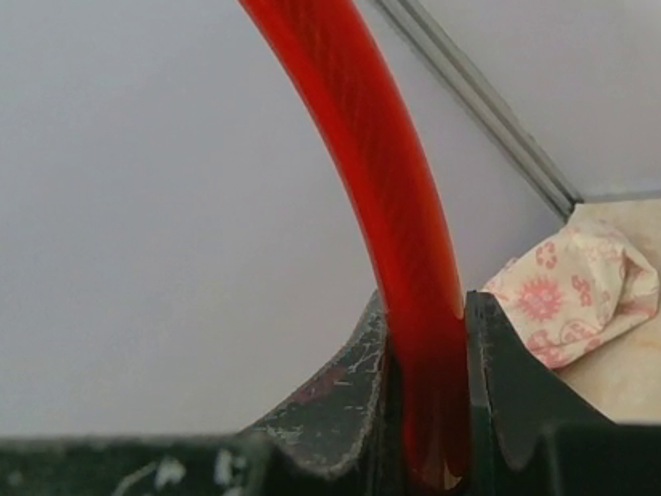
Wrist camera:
[request] Need depth of the surface at (276,138) from the camera. Reply in plain English.
[reply] I'd estimate 70.6 cm.
[request] Could you tell me how far apart the surface at (119,252) and the surface at (190,296) really are? Reply in plain English.
[reply] Estimated: 7.2 cm.
[request] How do the surface at (304,341) and the surface at (40,15) compare, which is closer to the camera? Reply in plain English.
[reply] The surface at (40,15), I think.
[request] Say whether the surface at (190,296) is located less than 30 cm from the camera that shot this.
[reply] No.
[request] please estimate depth for the surface at (119,252)
Reply in plain English.
[reply] Approximately 64.1 cm.
[request] The surface at (270,310) is how far from the camera? Reply in plain English.
[reply] Around 70.3 cm.
[request] What's the camera depth reading for the surface at (307,439)? Reply in plain English.
[reply] It's roughly 7.5 cm from the lens.
